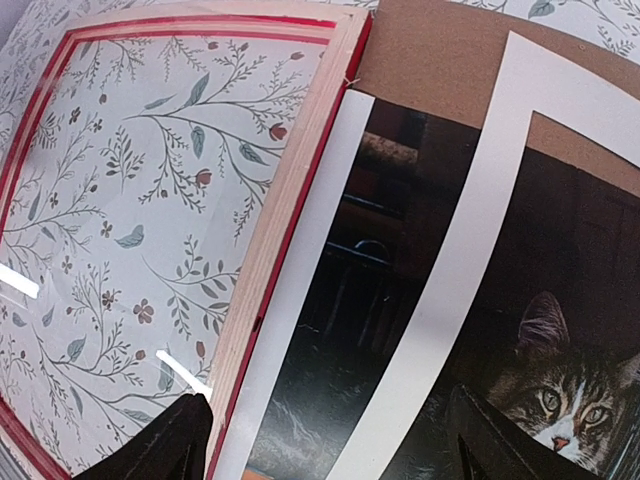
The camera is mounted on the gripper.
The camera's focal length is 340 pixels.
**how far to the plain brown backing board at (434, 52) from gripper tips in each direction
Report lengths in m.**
0.07m to the right, 0.11m up, 0.14m forward

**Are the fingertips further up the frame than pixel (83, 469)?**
yes

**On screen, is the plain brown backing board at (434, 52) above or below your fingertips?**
above

